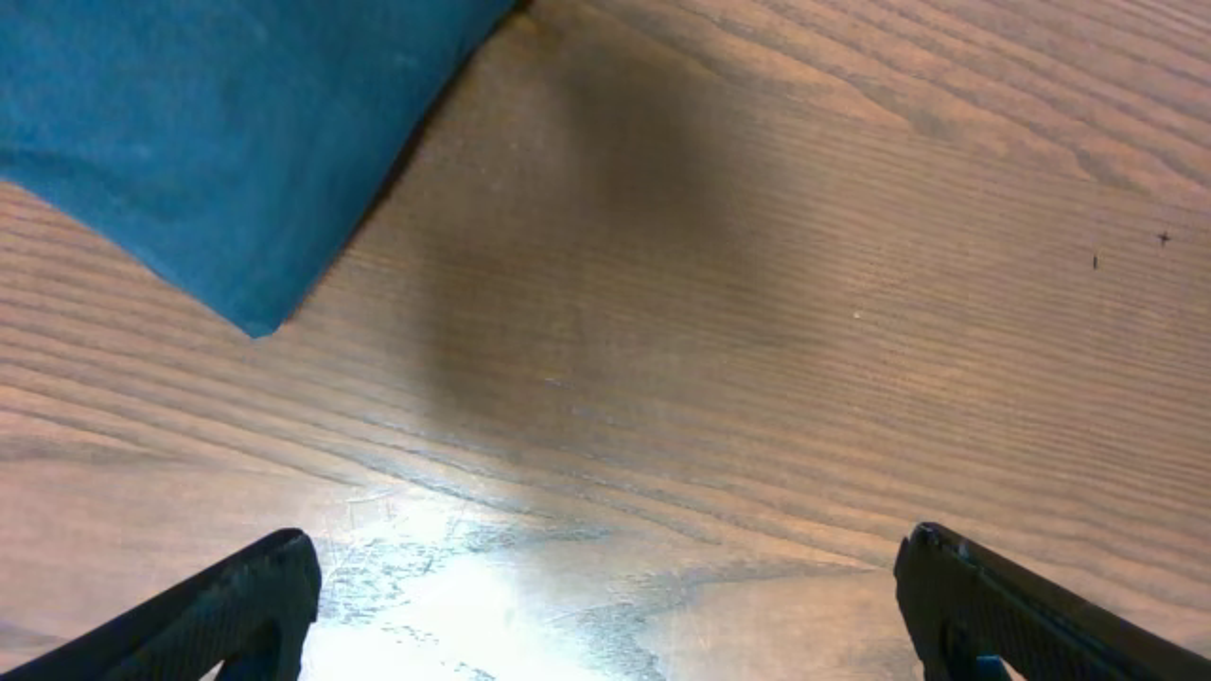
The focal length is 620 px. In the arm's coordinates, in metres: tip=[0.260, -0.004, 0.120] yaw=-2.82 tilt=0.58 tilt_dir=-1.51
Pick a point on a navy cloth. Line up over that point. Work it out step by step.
Navy cloth: at (212, 116)
Where the gripper would land: (545, 468)
Error right in the picture ≈ -0.096 m
Error up in the picture ≈ 0.099 m
Picture right, in the arm's axes = (cos(yaw), sin(yaw)) = (cos(-2.82), sin(-2.82)) = (-0.949, -0.316)
Picture up, in the arm's axes = (-sin(yaw), cos(yaw)) = (0.316, -0.949)
Move = error right × picture right + error up × picture up = -0.096 × (-0.949, -0.316) + 0.099 × (0.316, -0.949) = (0.122, -0.064) m
Target = tip + move = (0.260, -0.004) + (0.122, -0.064) = (0.382, -0.068) m
Length of the move = √(0.122² + (-0.064)²) = 0.138 m
Lined up to begin with (within 0.02 m)? 0.138 ≥ 0.02, so no
